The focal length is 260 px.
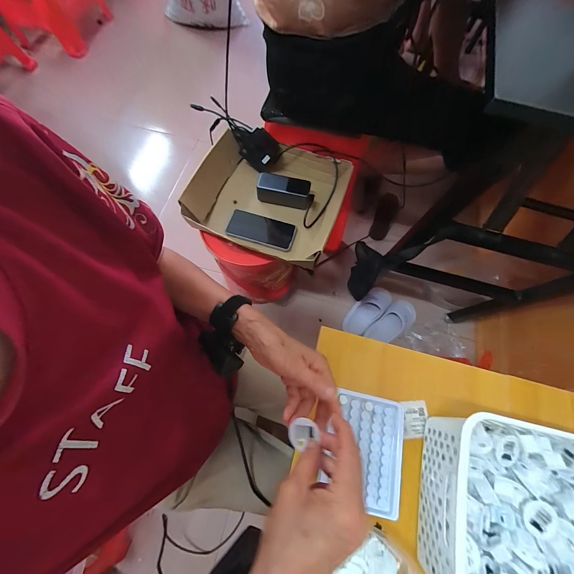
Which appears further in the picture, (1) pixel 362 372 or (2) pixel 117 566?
(2) pixel 117 566

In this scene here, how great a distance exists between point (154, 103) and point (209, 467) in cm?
189.3

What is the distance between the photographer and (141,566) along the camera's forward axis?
689 mm

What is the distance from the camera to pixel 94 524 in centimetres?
20.0

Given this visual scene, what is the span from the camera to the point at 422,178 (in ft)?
2.275

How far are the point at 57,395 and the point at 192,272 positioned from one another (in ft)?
0.670

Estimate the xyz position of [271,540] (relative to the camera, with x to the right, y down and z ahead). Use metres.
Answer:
(-0.011, 0.182, 0.187)

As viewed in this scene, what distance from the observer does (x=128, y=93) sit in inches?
59.31

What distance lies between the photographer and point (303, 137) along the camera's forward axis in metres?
0.628

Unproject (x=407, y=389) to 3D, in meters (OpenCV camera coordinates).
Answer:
(0.190, 0.162, 0.412)

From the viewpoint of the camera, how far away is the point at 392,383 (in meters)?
0.417

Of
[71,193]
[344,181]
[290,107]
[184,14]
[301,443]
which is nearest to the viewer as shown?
[71,193]

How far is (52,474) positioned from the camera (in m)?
0.175

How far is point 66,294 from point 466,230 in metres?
0.576

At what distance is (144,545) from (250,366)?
2.307ft

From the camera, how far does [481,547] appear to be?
273 millimetres

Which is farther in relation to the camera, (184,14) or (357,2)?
(184,14)

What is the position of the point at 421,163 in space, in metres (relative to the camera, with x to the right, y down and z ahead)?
(0.333, -0.307, 0.648)

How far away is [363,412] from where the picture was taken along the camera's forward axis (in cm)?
35.6

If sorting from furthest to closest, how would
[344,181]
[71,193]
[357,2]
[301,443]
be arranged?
[344,181]
[357,2]
[301,443]
[71,193]

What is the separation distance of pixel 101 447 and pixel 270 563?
155mm

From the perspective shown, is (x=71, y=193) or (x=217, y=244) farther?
(x=217, y=244)

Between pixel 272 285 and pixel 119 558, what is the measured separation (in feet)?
2.674
